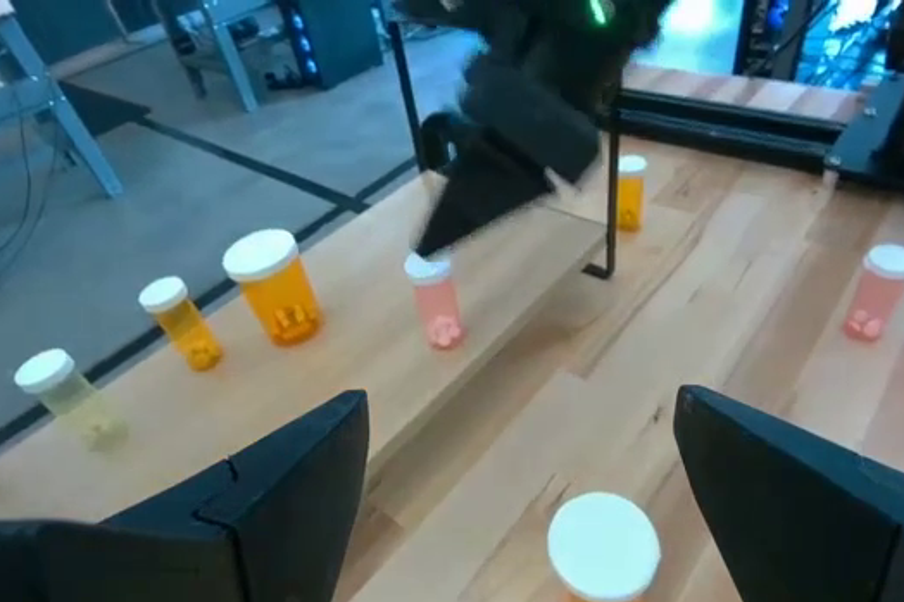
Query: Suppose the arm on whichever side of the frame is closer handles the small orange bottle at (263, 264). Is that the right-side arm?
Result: no
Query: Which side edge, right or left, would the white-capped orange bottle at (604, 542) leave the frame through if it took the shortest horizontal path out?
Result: right
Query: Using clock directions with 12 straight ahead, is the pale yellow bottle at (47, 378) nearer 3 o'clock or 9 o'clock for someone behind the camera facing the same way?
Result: 9 o'clock
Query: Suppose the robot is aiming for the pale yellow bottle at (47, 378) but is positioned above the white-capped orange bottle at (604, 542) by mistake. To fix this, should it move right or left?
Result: left
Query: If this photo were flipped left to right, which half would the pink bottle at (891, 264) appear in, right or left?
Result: left
